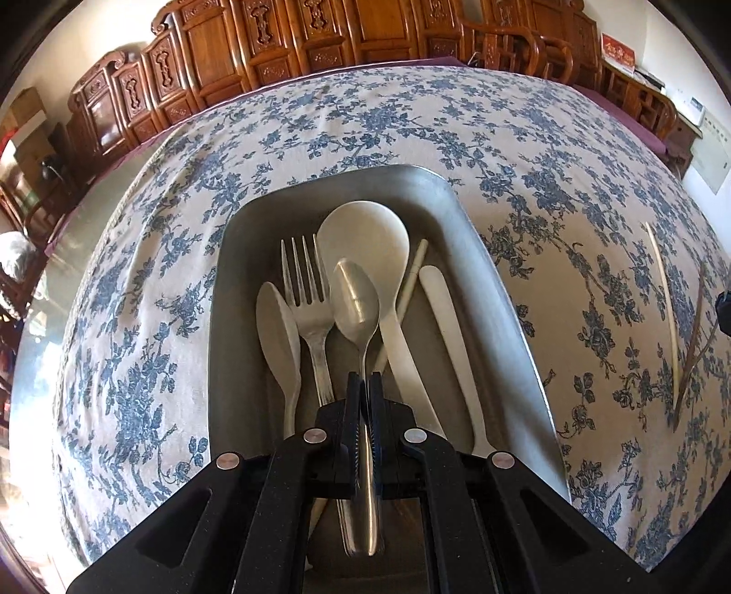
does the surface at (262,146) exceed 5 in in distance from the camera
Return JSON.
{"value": true}
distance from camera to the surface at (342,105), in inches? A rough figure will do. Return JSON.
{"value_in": 12}
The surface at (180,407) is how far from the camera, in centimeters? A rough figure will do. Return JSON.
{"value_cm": 15}
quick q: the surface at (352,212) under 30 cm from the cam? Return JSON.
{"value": true}
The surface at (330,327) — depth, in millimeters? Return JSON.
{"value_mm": 149}
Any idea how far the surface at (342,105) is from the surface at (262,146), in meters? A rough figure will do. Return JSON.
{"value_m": 0.13}
